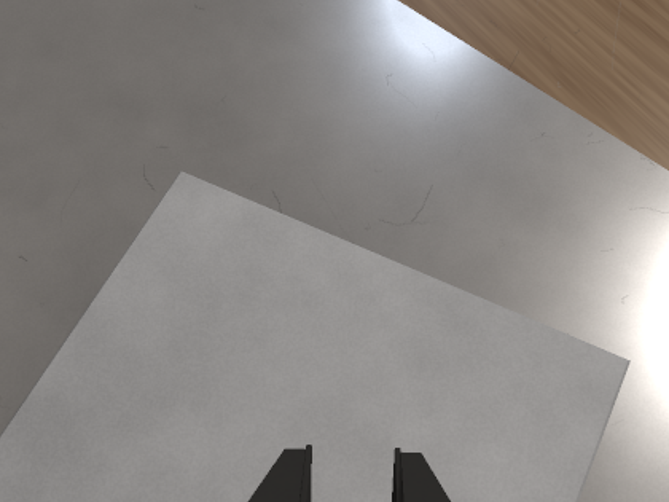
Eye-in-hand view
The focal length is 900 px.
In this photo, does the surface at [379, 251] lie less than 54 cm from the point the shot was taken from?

Yes.

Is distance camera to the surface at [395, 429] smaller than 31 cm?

Yes.

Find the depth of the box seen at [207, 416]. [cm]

23 cm.

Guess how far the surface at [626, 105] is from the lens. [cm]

32 cm.

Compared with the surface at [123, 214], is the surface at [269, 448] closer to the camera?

Yes.

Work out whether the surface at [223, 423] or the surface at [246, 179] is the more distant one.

The surface at [246, 179].

